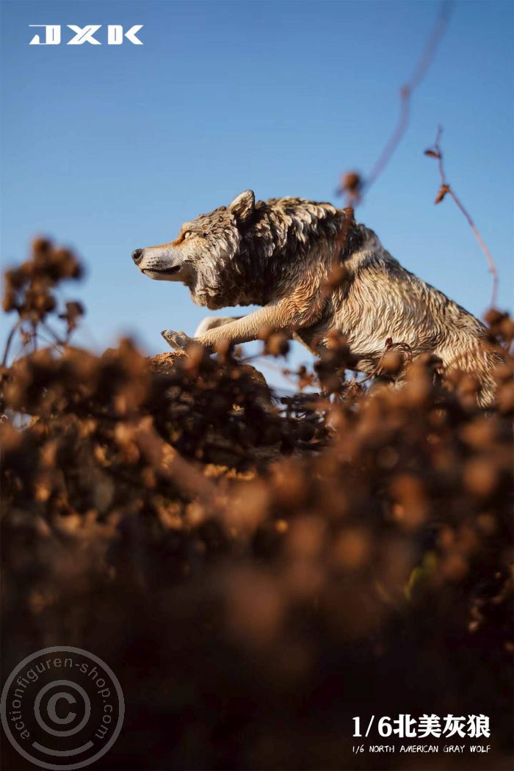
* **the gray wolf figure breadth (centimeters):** 7.2
